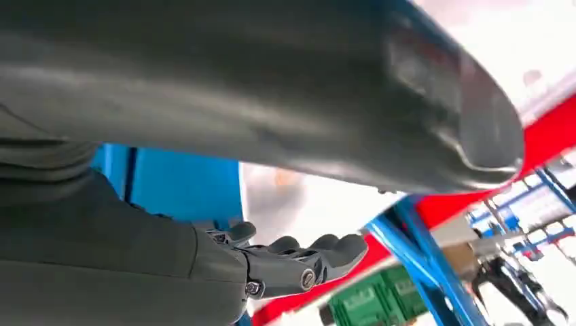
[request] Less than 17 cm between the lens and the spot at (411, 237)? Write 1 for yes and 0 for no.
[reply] 0
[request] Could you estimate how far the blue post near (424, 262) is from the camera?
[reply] 36.1 cm.
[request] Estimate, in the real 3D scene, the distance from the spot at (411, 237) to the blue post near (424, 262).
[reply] 3.3 cm.
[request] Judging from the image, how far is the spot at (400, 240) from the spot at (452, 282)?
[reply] 7.3 cm.
